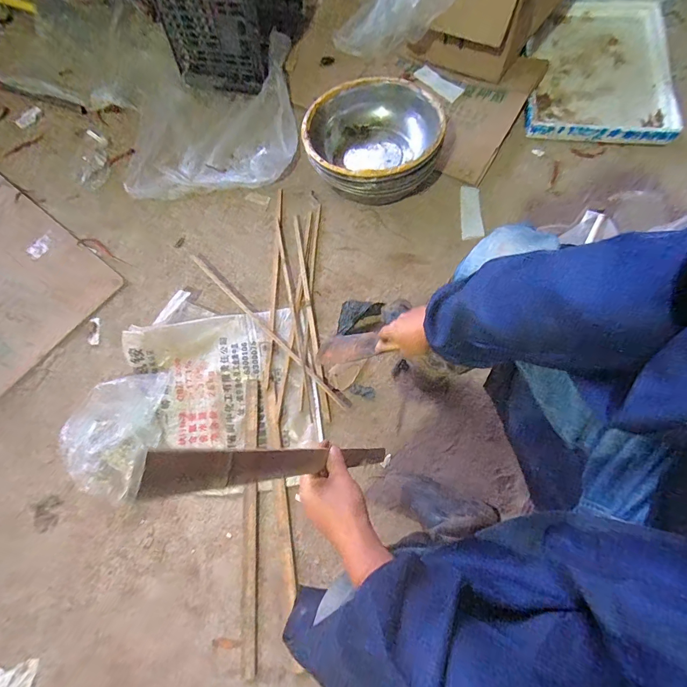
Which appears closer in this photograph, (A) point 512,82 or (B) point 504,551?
(B) point 504,551

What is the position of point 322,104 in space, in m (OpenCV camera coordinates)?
(-0.057, -0.654, 0.992)

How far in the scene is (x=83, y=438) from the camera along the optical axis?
0.843m

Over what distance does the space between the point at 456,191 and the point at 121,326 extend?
1039 millimetres

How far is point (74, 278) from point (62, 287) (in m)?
0.042

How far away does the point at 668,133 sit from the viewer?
1.102 meters

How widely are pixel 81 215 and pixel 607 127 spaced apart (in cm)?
158.5

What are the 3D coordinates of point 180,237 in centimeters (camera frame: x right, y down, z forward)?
(-47.2, -30.7, 104.7)

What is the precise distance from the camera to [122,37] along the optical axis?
1.306 m

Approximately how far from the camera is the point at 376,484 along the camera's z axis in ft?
2.784

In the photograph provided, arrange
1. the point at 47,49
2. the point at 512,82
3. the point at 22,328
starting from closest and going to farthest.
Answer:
the point at 22,328, the point at 512,82, the point at 47,49

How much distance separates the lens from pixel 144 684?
0.719 m

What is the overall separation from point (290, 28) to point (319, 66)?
152 mm

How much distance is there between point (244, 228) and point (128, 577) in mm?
906

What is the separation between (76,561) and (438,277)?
1.114 meters

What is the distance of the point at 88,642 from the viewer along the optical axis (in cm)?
74.4

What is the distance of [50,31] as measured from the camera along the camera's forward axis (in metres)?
1.268

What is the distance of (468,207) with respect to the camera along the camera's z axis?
1.086 m

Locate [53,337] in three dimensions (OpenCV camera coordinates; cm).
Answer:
(-76.8, -1.5, 96.0)

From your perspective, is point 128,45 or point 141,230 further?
point 128,45

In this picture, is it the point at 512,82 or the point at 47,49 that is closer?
the point at 512,82

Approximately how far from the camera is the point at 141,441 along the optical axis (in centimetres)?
82.5

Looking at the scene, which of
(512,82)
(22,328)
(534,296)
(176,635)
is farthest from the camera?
(512,82)
